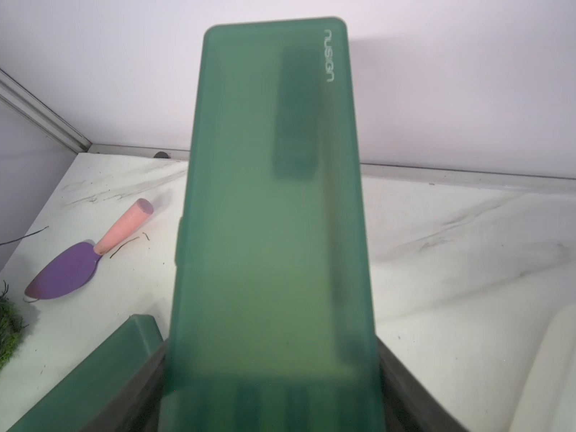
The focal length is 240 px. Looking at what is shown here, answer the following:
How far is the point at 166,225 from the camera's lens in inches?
13.03

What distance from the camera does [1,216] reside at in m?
0.383

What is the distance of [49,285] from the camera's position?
31.6 centimetres

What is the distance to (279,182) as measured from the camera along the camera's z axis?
95 millimetres

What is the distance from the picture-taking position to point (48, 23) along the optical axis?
0.257 metres

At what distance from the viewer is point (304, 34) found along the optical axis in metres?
0.111

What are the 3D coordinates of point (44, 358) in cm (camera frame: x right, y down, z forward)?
(-31.2, 17.0, 28.6)

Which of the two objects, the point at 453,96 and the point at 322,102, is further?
the point at 453,96

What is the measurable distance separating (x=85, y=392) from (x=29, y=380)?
4.75 inches

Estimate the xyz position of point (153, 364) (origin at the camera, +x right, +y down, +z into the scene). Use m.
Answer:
(-0.044, 0.045, 0.076)

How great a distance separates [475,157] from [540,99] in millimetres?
70

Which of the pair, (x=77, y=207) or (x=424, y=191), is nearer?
(x=424, y=191)

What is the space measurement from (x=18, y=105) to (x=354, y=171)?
1.952 feet

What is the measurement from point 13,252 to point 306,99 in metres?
0.586

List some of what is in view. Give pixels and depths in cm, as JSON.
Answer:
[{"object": "dark green pencil case", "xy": [270, 225], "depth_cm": 9.0}]

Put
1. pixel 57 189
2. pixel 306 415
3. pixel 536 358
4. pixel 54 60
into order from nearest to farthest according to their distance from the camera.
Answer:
pixel 306 415 < pixel 536 358 < pixel 54 60 < pixel 57 189

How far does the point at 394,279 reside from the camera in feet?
0.807

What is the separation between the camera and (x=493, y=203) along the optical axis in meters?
0.257
